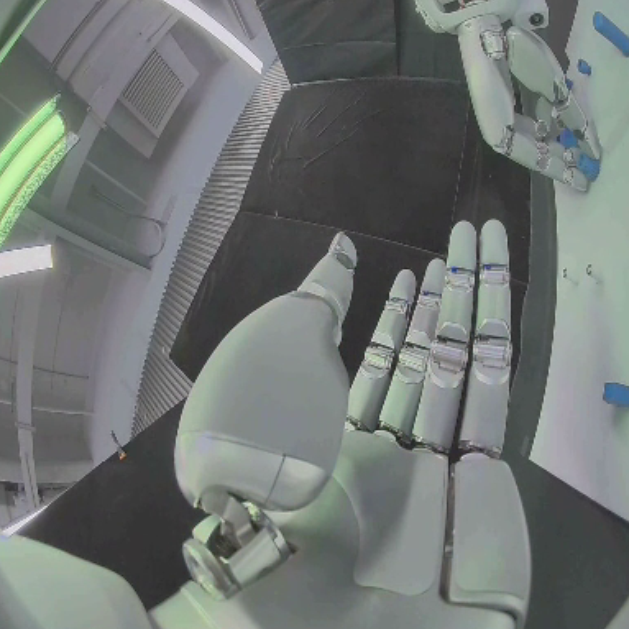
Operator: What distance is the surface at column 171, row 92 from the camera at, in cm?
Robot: 135.4 cm
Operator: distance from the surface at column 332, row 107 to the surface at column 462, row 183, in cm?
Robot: 75.3 cm
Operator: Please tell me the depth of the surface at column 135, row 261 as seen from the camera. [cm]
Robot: 138.8 cm
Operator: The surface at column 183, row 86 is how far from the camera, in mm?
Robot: 1406 mm
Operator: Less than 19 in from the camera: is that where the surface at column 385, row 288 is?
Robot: No
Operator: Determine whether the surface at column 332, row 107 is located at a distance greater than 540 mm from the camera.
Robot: Yes
